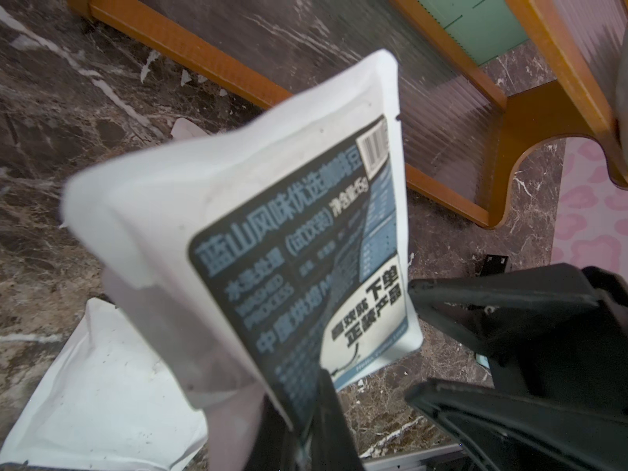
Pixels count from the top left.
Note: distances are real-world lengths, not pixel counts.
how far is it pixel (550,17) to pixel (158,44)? 23.2 cm
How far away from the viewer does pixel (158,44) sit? 16.8 cm
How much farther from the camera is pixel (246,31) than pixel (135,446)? 4.0 cm
